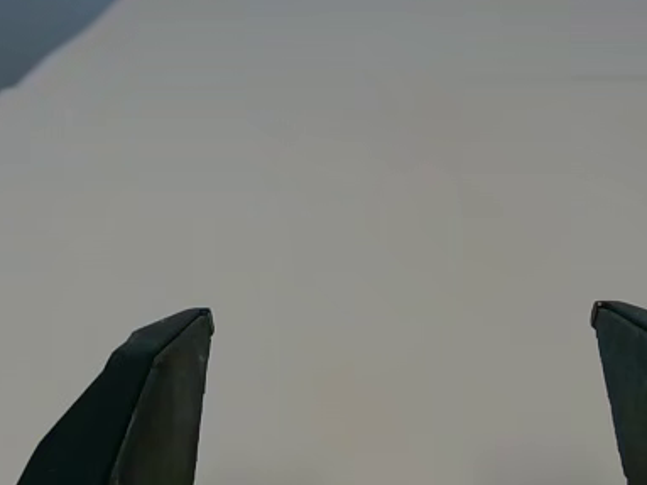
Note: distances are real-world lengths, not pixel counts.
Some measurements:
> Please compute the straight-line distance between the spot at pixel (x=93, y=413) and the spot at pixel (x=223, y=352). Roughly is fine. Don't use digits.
Fourteen centimetres
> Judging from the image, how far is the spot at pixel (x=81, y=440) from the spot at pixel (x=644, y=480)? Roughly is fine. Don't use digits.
Eight centimetres
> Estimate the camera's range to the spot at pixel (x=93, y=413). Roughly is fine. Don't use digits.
Eight centimetres
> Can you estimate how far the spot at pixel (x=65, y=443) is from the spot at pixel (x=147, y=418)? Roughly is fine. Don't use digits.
One centimetre
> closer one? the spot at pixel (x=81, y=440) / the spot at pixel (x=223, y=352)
The spot at pixel (x=81, y=440)
